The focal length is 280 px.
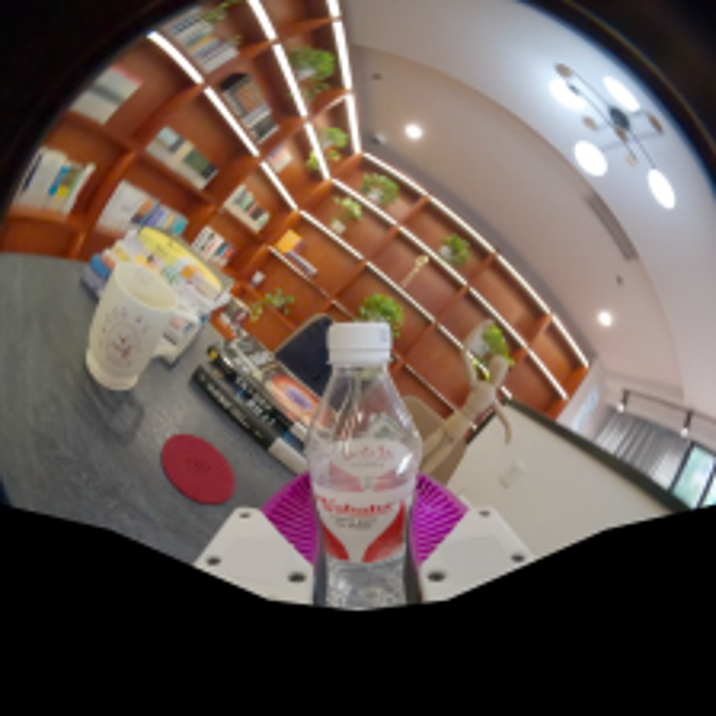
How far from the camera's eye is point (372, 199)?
2133mm

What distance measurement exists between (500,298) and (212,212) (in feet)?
7.87

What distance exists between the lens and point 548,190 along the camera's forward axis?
1.26m

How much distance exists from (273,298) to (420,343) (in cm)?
133.4

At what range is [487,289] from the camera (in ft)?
7.44

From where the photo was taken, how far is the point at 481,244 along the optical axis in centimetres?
213.9

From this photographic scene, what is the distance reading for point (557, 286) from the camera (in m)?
1.96

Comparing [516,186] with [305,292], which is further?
[305,292]

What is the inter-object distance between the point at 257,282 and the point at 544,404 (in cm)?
297.6

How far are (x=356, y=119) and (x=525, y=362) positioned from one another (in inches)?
102.31

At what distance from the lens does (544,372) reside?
2132mm

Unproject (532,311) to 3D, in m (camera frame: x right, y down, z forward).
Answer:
(1.637, -0.430, 2.254)

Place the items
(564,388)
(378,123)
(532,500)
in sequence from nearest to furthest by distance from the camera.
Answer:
1. (532,500)
2. (378,123)
3. (564,388)

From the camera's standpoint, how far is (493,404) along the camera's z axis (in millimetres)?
407

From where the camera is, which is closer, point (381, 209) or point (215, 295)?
point (215, 295)

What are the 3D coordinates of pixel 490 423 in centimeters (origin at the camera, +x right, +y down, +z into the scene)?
(66.4, 33.5, 127.4)

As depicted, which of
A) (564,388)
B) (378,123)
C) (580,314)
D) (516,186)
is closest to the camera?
(516,186)

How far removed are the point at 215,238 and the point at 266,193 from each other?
0.57 metres

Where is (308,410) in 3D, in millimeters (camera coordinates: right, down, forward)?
(-85, 90, 459)

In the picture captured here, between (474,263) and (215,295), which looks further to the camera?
(474,263)

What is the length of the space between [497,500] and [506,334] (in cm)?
178.9

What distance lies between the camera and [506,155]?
127.2cm

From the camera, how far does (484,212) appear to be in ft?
6.57
